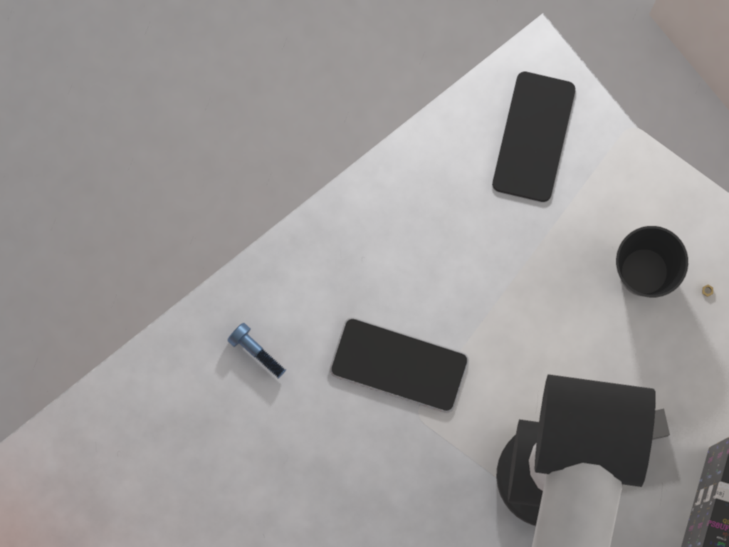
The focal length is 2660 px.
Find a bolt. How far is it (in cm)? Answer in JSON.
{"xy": [255, 349], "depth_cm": 319.3}
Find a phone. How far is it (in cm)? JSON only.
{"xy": [399, 365], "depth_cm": 320.4}
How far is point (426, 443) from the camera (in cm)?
320.1
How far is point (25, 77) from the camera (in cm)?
409.4
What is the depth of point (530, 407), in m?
3.206
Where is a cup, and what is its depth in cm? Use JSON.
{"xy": [651, 261], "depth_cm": 322.5}
